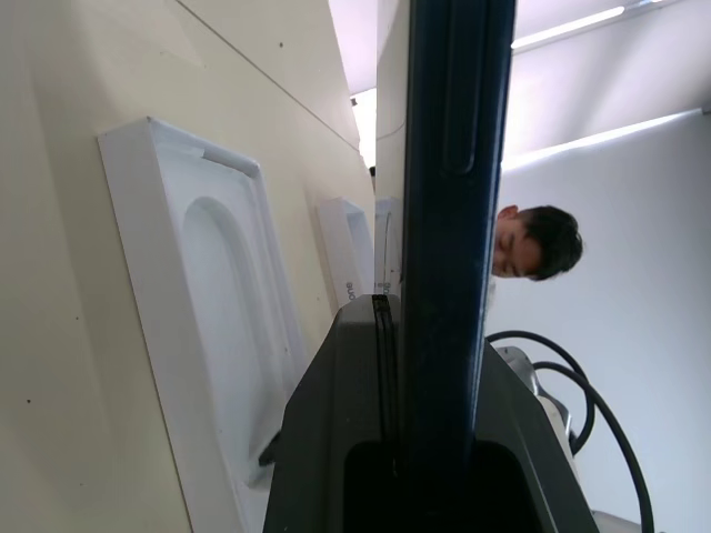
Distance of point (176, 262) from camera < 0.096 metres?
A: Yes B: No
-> B: No
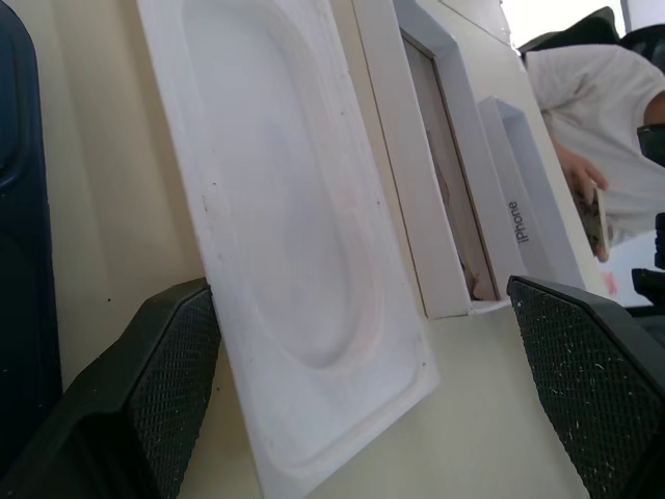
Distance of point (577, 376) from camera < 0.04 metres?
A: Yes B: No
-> B: No
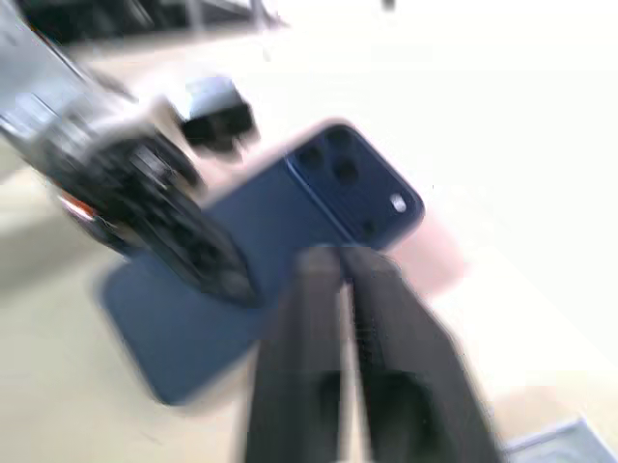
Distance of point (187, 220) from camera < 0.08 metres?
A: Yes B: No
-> B: No
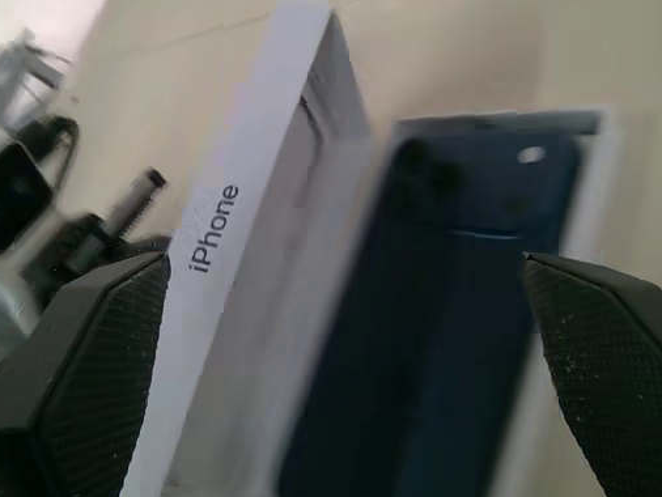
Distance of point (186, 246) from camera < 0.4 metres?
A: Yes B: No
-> A: Yes
